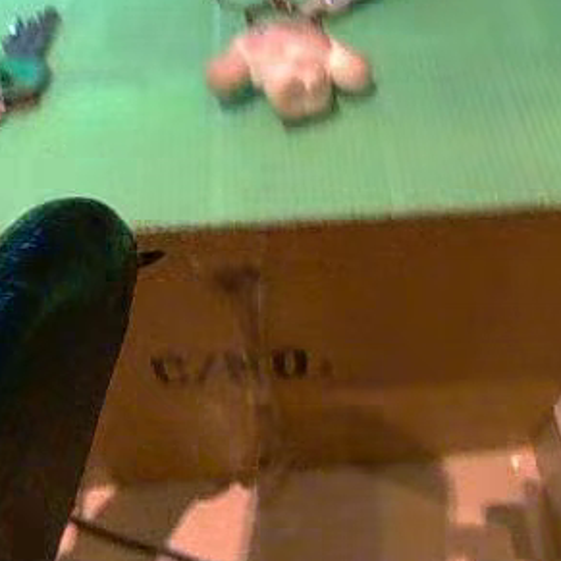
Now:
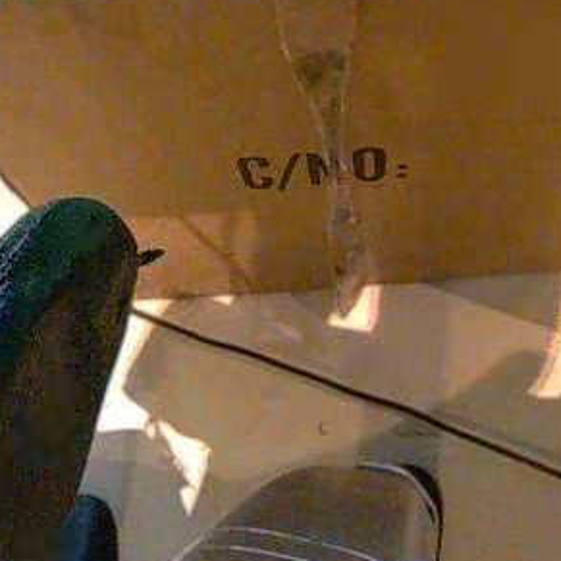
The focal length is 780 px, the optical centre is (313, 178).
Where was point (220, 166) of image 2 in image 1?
[135, 366]
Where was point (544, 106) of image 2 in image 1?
[465, 312]
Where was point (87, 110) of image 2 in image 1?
out of view
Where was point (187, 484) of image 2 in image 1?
out of view
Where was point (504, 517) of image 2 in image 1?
out of view
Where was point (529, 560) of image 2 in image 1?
out of view
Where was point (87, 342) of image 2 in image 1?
on the gripper
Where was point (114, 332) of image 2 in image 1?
on the gripper
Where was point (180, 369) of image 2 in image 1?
out of view
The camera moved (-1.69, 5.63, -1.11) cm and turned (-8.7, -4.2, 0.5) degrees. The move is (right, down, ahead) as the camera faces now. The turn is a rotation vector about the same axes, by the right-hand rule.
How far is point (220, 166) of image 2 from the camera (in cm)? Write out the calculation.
Same point in image 1: (135, 366)
Lens distortion: small
Corrected for the turn = (135, 366) rotated by (8.7, 4.2, -0.5) degrees = (199, 244)
Disparity in y = 244 - 166 = 78 px
Pixels from centre = 244 - 178 = 66 px
Depth = (focal length * move down - pixels from centre * move ahead) / disparity = (780 * 5.63 - 66 * (-1.11)) / 78 = (4391.4 - (-73.26)) / 78 = 4464.66 / 78 = 57.2 cm
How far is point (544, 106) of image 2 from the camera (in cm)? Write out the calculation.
Same point in image 1: (465, 312)
Lens distortion: small
Corrected for the turn = (465, 312) rotated by (8.7, 4.2, -0.5) degrees = (523, 192)
Disparity in y = 192 - 106 = 86 px
Pixels from centre = 192 - 178 = 14 px
Depth = (focal length * move down - pixels from centre * move ahead) / disparity = (780 * 5.63 - 14 * (-1.11)) / 86 = (4391.4 - (-15.54)) / 86 = 4406.94 / 86 = 51.2 cm
